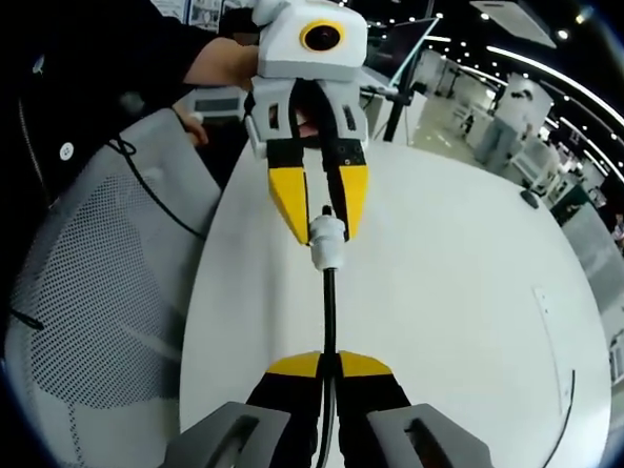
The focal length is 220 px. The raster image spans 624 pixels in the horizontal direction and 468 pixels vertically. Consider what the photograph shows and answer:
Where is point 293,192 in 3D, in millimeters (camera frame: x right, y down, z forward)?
(-11, -24, 130)

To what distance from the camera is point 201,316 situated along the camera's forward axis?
0.658ft

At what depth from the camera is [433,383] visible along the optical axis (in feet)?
0.57

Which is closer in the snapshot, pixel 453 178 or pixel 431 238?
pixel 431 238

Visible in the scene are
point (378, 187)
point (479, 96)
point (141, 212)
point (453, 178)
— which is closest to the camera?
point (141, 212)

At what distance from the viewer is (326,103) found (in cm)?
15.1

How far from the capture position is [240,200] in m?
0.32

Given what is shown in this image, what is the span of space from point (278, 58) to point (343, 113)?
65 millimetres

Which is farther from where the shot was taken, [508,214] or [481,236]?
[508,214]

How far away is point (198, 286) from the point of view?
8.74 inches

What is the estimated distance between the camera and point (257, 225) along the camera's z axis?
292 millimetres

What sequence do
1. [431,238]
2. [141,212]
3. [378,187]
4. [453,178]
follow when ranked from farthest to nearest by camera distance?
[453,178] → [378,187] → [431,238] → [141,212]

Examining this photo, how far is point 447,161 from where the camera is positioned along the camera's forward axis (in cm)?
54.7

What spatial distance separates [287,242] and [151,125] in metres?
0.24

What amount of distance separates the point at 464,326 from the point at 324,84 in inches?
12.21

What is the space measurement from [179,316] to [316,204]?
0.24m

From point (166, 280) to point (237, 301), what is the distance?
8.8cm

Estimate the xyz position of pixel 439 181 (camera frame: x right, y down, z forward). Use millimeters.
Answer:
(295, -126, 450)

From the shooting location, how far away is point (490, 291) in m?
0.26

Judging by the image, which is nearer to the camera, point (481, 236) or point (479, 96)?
point (481, 236)

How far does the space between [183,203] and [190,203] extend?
15mm

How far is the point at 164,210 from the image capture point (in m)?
0.22

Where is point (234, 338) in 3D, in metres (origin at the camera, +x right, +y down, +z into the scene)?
(-0.077, 0.101, 0.192)
